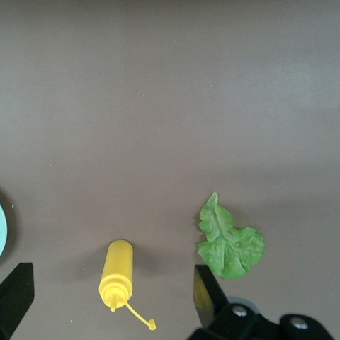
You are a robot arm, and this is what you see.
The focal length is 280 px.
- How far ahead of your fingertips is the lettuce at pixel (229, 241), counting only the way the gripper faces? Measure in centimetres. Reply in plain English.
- The forward offset of the lettuce at pixel (229, 241) from the gripper's fingertips along the tool axis is 32.5 centimetres.
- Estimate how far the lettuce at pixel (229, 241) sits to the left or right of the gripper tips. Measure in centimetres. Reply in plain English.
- Seen from the wrist camera, the lettuce at pixel (229, 241) is offset from the fingertips by 18.8 centimetres right.
